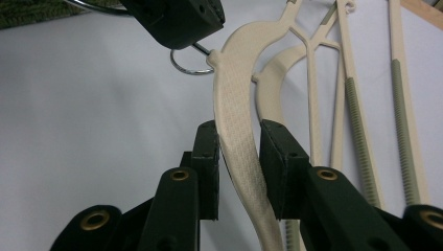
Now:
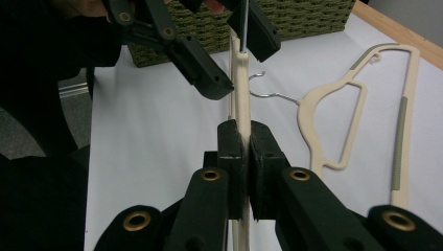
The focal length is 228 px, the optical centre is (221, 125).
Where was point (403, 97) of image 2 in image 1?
[394, 60]
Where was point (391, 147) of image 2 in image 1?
[393, 138]
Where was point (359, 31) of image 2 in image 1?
out of view
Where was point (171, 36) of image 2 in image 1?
moved
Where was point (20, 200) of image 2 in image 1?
out of view
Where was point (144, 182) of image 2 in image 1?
out of view
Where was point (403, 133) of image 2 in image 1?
[406, 114]
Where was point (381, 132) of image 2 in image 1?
[377, 115]
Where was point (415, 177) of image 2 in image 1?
[434, 183]
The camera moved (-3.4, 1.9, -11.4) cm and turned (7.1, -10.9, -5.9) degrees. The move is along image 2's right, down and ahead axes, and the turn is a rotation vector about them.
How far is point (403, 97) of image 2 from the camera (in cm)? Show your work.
Same point in image 1: (394, 60)
Lens distortion: small
Without the rotation = (394, 60) rotated by (-7.1, 10.9, 5.9) degrees = (475, 104)
Parallax in x = 475 - 403 = 72 px
Pixels from centre = 475 - 221 = 254 px
Depth = (focal length * move right - pixels from centre * move ahead) / parallax = (228 * (-3.4) - 254 * (-11.4)) / 72 = (-775.2 - (-2895.6)) / 72 = 2120.4 / 72 = 29.5 cm
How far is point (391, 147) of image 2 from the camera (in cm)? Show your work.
Same point in image 1: (393, 138)
Lens distortion: small
Without the rotation = (393, 138) rotated by (-7.1, 10.9, 5.9) degrees = (474, 196)
Parallax in x = 474 - 391 = 83 px
Pixels from centre = 474 - 221 = 253 px
Depth = (focal length * move right - pixels from centre * move ahead) / parallax = (228 * (-3.4) - 253 * (-11.4)) / 83 = (-775.2 - (-2884.2)) / 83 = 2109 / 83 = 25.4 cm
